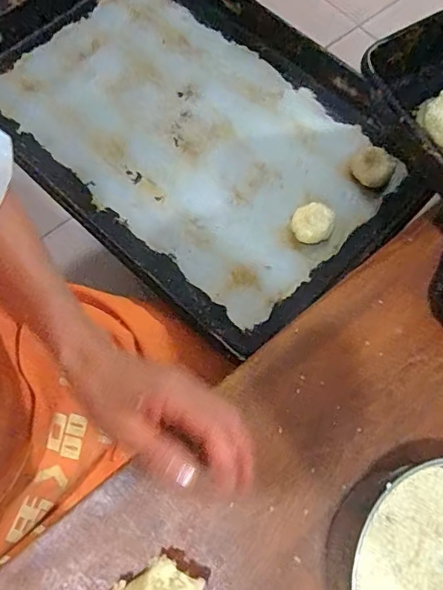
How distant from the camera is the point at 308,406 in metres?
0.363

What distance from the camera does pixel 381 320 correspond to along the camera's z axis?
0.385 metres

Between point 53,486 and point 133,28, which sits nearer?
point 53,486

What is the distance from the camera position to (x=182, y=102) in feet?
2.222

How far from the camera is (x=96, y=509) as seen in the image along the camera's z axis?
13.21 inches

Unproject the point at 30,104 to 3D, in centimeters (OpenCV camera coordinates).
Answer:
(-26.8, -26.8, 66.4)

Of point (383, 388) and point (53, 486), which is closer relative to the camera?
point (383, 388)

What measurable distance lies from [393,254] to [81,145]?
44.6 centimetres

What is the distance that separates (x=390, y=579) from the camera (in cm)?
31.8

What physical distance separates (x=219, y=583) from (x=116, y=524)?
81 mm

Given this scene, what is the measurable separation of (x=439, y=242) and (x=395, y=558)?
9.93 inches

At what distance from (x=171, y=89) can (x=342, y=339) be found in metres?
0.482

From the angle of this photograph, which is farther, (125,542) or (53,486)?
(53,486)

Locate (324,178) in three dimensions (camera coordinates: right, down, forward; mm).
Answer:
(138, -155, 631)

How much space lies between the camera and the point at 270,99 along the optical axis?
2.243 ft

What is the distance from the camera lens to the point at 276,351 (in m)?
0.378

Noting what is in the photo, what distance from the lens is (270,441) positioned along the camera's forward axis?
1.163 feet

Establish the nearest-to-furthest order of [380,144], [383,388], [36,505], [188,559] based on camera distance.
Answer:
[188,559]
[383,388]
[36,505]
[380,144]

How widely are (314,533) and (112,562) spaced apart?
14.1 centimetres

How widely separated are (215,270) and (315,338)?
0.231 meters

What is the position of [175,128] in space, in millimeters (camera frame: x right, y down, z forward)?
(-64, -233, 659)

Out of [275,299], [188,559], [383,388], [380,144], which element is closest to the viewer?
[188,559]

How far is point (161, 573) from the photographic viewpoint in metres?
0.299
